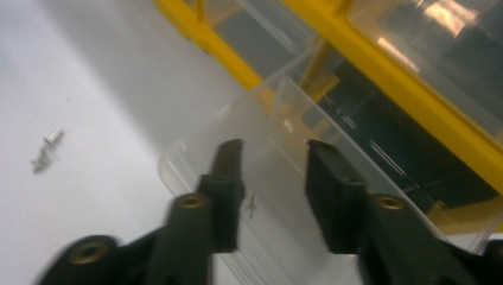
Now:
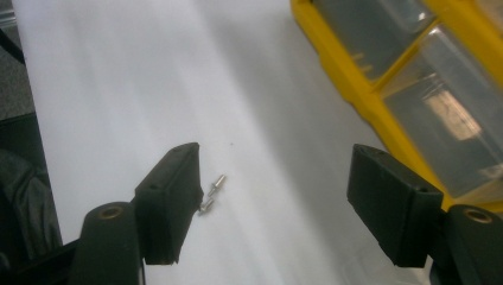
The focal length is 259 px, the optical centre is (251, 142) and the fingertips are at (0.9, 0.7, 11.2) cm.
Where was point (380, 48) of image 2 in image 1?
out of view
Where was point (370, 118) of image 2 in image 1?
[204, 46]
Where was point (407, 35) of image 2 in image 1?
out of view
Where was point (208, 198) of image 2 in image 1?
[40, 152]
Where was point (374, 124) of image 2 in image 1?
[209, 51]
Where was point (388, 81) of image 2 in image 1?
[202, 1]
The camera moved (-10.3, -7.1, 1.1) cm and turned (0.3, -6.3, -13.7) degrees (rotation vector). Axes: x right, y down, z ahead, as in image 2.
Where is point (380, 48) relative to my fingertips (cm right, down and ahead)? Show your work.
In image 1: out of view, so can't triangulate
Depth ≈ 21.5 cm
Right of the camera = (x - centre x) * depth / focal length = (380 - 251) * 21.5 / 259 = 10.7 cm
Down from the camera = (y - centre y) * depth / focal length = (48 - 142) * 21.5 / 259 = -7.8 cm
From the fingertips = (right, down, depth) - fingertips = (10.7, -7.8, 21.5) - (0.9, 0.7, 11.2) = (9.8, -8.5, 10.3) cm
Between the fingers? no
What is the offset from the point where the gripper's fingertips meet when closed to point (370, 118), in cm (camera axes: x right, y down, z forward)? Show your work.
In image 1: (204, 46)
Lens distortion: small
Corrected for the turn = (204, 46) rotated by (-0.3, 6.3, 13.7) degrees = (256, 43)
Shift in x = 256 - 370 = -114 px
Pixels from centre = 256 - 251 = 5 px
Depth = (focal length * move right - pixels from centre * move ahead) / shift = (259 * (-10.3) - 5 * 1.1) / (-114) = (-2667.7 - 5.5) / (-114) = -2673.2 / (-114) = 23.4 cm
Right of the camera = (x - centre x) * depth / focal length = (370 - 251) * 23.4 / 259 = 10.8 cm
Down from the camera = (y - centre y) * depth / focal length = (118 - 142) * 23.4 / 259 = -2.2 cm
From the fingertips = (right, down, depth) - fingertips = (10.8, -2.2, 23.4) - (0.9, 0.7, 11.2) = (9.9, -2.9, 12.2) cm
Between the fingers? no
